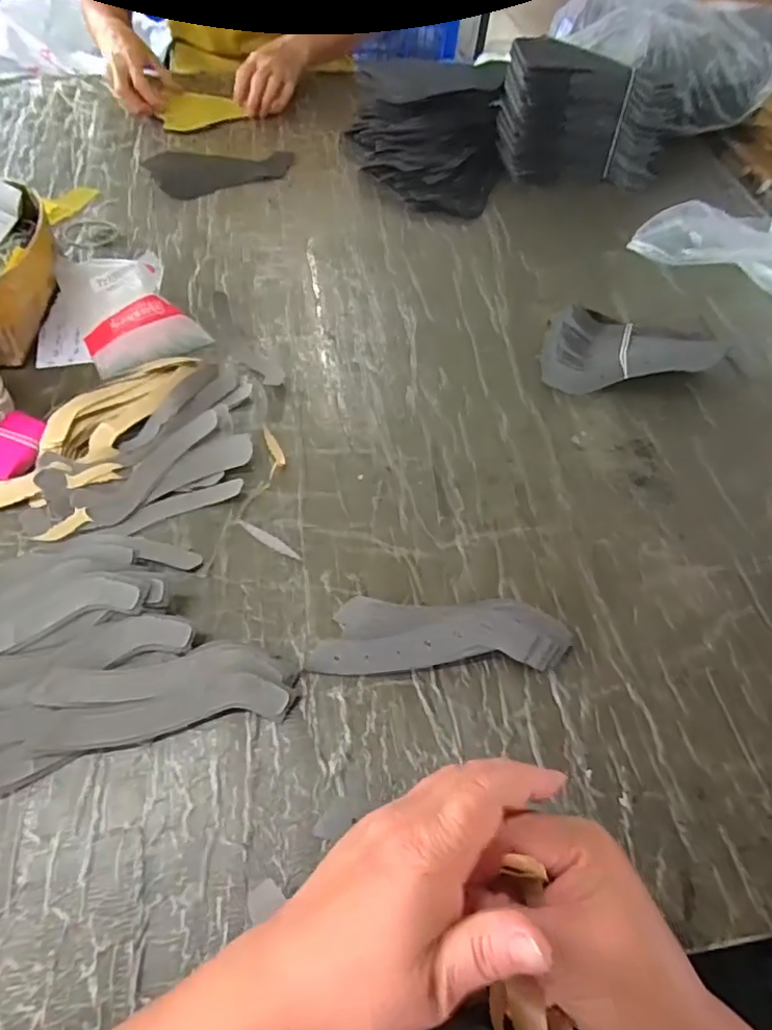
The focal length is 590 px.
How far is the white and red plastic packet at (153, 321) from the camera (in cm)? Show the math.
Edge pixels: (95, 368), (211, 336)
Actual size ≈ 13.0 cm
Size in the image = √((211 - 95)² + (368 - 336)²) = 120 px
Depth = focal length · actual size / size in the image = 590 · 13.0 / 120 = 63.9 cm
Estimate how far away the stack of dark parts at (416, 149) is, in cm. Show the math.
Edge pixels: (345, 135), (497, 135)
Actual size ≈ 21.6 cm
Size in the image = 497 - 345 = 152 px
Depth = focal length · actual size / size in the image = 590 · 21.6 / 152 = 83.8 cm
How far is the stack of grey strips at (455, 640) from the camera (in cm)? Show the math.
Edge pixels: (321, 641), (572, 641)
Actual size ≈ 19.2 cm
Size in the image = 572 - 321 = 251 px
Depth = focal length · actual size / size in the image = 590 · 19.2 / 251 = 45.1 cm
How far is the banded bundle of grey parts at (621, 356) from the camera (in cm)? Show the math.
Edge pixels: (549, 323), (717, 365)
Actual size ≈ 18.5 cm
Size in the image = √((717 - 549)² + (365 - 323)²) = 173 px
Depth = focal length · actual size / size in the image = 590 · 18.5 / 173 = 63.1 cm
